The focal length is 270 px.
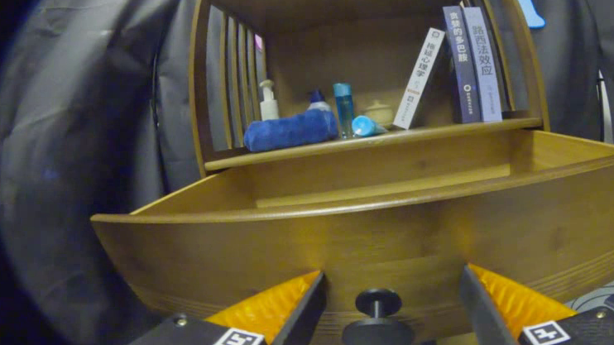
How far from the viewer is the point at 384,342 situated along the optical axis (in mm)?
112

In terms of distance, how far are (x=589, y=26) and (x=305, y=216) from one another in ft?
4.311

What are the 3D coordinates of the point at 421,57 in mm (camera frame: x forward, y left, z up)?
(463, -214, 269)

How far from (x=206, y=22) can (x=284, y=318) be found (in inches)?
21.00

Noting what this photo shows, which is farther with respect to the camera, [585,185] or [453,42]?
[453,42]

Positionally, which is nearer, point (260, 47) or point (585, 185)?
point (585, 185)

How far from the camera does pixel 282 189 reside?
51.6cm

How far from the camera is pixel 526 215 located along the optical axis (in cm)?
11.5

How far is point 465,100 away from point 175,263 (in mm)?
501

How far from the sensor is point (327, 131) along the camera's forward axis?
1.622ft

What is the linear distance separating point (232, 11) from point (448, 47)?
1.608ft

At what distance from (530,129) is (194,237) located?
0.454 meters

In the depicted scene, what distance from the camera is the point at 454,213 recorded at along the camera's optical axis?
126mm

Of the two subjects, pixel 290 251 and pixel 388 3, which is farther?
pixel 388 3

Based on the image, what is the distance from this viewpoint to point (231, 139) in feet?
1.673

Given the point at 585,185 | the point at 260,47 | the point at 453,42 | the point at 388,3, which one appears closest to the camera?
the point at 585,185

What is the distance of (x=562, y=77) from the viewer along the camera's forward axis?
553mm

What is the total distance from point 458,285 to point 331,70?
0.679 metres

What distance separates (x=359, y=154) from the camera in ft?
1.521

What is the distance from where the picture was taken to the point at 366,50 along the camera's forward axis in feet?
2.147

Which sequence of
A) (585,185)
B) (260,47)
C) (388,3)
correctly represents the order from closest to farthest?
(585,185) → (388,3) → (260,47)

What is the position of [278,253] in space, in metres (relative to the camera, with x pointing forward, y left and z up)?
(0.159, 0.020, -0.056)

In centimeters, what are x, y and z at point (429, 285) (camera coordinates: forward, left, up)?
(14.0, -7.0, -8.2)
